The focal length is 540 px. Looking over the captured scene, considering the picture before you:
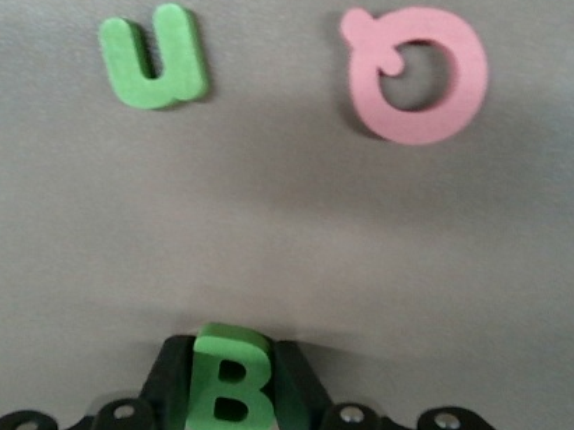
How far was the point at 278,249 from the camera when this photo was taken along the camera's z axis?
0.149 meters

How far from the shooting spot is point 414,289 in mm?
150

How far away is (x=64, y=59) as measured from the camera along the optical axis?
13.9cm

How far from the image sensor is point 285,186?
14.5 centimetres

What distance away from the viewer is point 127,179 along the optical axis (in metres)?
0.147

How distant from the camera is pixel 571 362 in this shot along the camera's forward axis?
15.2 cm

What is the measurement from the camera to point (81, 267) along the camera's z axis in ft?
0.504

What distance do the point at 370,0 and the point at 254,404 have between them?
111 millimetres

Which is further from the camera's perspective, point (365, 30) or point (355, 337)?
point (355, 337)

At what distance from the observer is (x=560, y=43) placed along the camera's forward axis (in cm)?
13.2

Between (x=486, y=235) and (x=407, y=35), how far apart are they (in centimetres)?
5.6

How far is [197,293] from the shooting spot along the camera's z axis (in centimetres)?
15.3

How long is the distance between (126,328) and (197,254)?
3.2 cm

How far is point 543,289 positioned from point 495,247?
18 millimetres

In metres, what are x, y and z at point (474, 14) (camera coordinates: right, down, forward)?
(0.046, -0.049, 0.132)

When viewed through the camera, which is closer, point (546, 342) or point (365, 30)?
point (365, 30)

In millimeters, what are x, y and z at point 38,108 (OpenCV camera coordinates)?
(-68, -29, 143)

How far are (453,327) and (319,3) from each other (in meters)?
0.094

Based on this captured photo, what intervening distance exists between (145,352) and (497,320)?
3.92 inches

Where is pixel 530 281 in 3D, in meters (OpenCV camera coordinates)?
(0.065, 0.018, 0.147)

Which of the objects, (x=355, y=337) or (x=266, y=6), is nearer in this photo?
(x=266, y=6)
